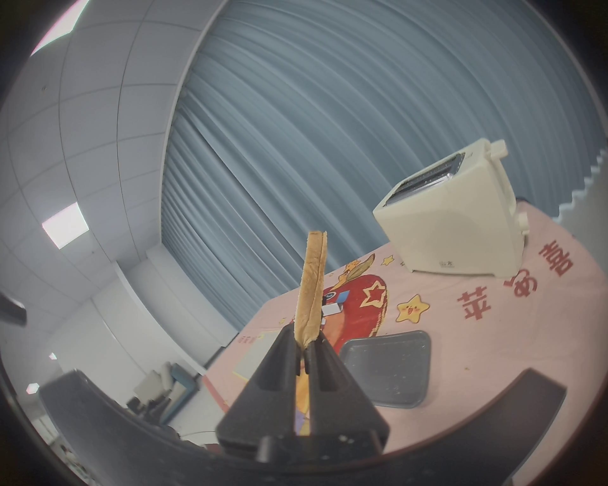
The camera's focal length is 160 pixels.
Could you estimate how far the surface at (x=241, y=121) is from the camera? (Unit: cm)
100.3 cm
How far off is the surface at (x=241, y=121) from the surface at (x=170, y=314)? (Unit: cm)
375.2 cm
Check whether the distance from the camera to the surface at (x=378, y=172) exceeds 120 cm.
No
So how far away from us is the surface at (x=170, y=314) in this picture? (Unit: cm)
267.5 cm
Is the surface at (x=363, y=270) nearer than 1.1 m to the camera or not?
Yes
